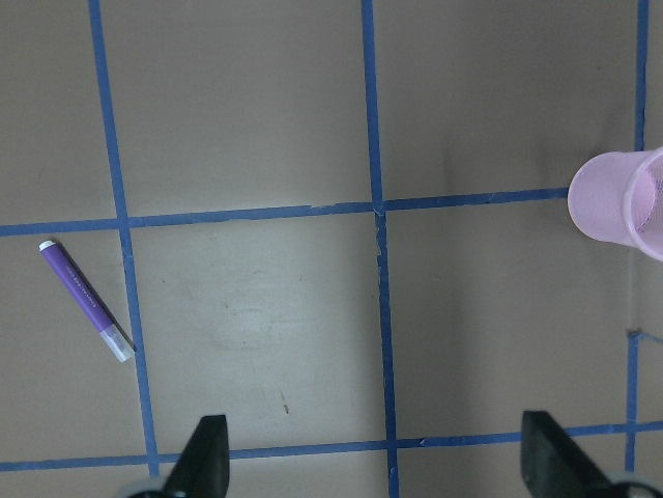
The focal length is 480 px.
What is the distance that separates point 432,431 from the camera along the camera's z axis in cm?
48.4

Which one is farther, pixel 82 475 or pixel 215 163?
pixel 82 475

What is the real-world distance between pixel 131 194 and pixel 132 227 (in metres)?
0.031

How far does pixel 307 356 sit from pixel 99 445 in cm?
23.2

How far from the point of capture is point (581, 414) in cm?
48.1

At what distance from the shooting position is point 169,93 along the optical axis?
1.433ft

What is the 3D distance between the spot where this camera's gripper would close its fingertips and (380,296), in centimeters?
30.6

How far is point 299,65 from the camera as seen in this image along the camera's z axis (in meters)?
0.433

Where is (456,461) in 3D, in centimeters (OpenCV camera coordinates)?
(12.4, 21.4, 48.9)

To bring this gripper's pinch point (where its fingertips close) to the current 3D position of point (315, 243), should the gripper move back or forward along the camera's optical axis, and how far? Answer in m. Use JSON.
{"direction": "forward", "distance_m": 0.296}

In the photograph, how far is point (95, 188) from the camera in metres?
0.449

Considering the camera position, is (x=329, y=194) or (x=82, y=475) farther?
(x=82, y=475)

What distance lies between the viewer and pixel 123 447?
48.7cm

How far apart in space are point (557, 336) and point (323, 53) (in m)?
0.348

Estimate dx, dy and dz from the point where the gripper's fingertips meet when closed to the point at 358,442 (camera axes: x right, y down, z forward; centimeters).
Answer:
(1.2, 13.6, 32.6)

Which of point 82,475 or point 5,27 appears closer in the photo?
point 5,27

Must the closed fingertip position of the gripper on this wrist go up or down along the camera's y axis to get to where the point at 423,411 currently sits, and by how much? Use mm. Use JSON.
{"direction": "down", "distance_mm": 103}

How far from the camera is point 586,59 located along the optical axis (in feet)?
1.417

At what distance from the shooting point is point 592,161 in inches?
17.01

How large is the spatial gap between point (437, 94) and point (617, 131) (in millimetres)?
170

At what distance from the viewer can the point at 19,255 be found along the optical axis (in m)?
0.459

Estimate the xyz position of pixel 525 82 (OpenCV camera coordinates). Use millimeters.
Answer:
(173, -152, 435)

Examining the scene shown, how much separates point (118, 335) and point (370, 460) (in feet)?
0.914

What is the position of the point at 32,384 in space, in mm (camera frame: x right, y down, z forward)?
(-301, 133, 477)

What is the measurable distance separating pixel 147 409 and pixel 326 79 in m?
0.365
